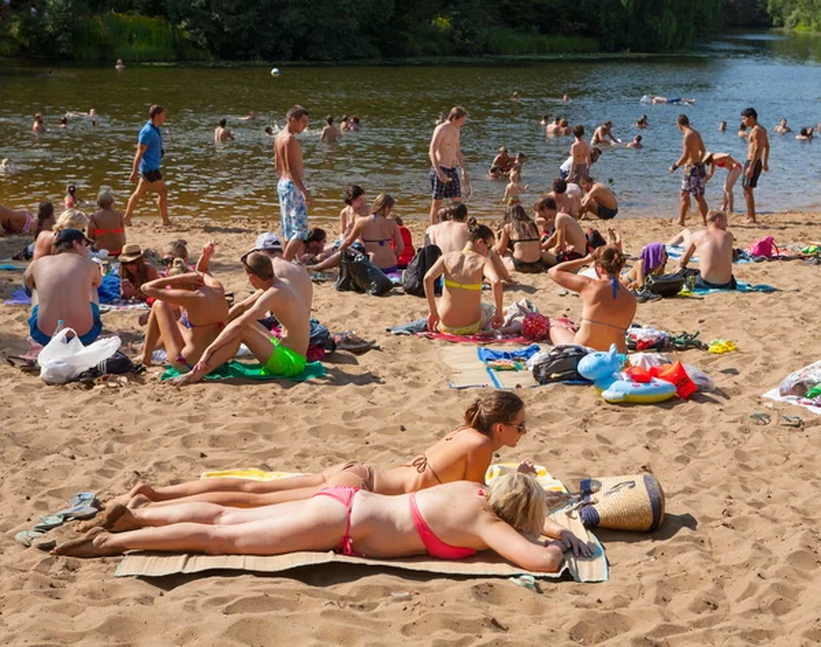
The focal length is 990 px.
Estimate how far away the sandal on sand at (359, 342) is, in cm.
796.1
